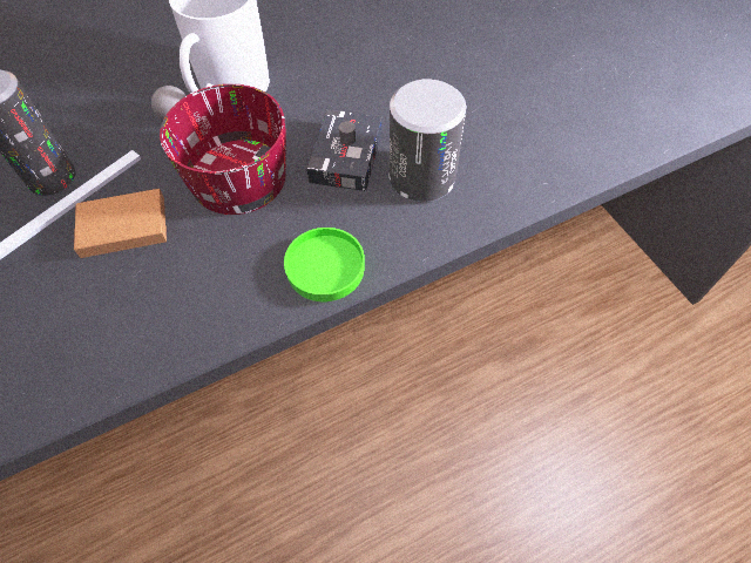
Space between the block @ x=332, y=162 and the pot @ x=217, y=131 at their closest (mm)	24
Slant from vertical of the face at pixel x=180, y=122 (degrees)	6
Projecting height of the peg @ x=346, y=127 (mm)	19
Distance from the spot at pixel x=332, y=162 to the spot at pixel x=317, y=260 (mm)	118
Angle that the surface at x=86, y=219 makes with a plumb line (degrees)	90
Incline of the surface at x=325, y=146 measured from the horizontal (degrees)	0
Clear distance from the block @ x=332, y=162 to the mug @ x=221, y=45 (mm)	98
